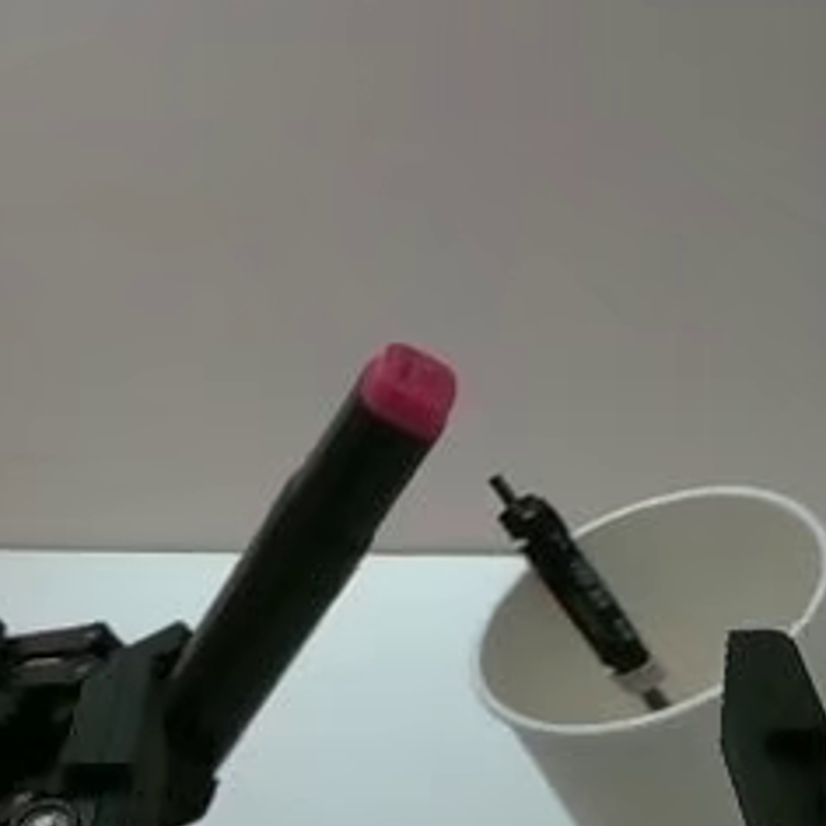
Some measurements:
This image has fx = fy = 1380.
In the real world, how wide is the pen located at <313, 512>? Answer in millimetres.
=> I'd put it at 15 mm.
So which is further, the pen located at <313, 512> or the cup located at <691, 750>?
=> It's the cup.
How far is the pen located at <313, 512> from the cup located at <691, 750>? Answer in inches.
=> Straight line: 5.0 in.
